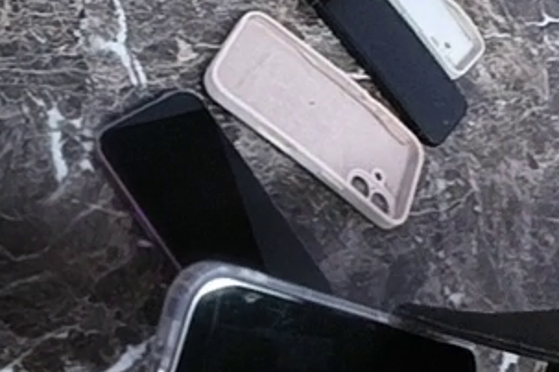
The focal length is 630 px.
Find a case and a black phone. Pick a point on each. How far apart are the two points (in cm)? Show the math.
Case: pixel (270, 80), depth ≈ 36.8 cm
Black phone: pixel (347, 2), depth ≈ 41.9 cm
Offset in the image plane ≈ 9.5 cm
Depth offset = 41.9 - 36.8 = 5.1 cm
Distance = √(offset in the image plane² + depth offset²) = √(9.5² + 5.1²) = 10.8 cm
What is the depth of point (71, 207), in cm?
29.7
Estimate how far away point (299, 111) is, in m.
0.37
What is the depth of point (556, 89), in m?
0.55
